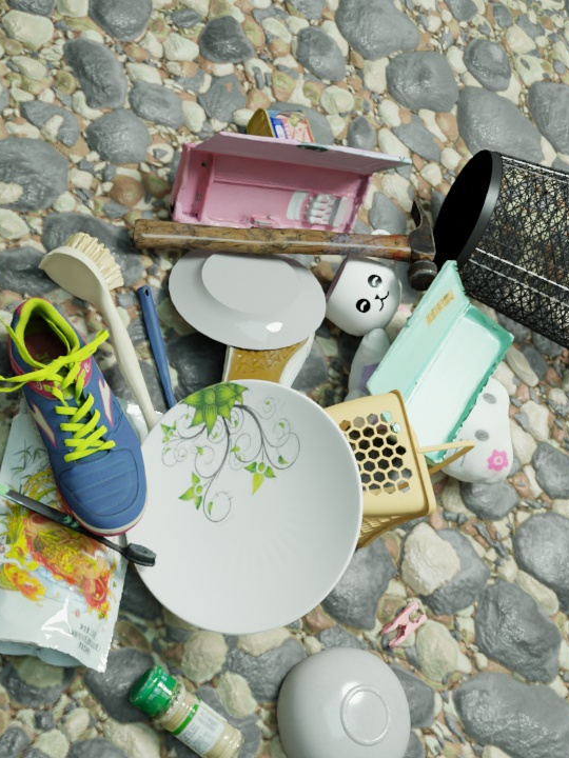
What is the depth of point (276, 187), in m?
1.036
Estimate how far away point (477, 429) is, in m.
1.041
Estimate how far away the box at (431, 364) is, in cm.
103.0
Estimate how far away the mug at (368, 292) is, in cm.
110.2
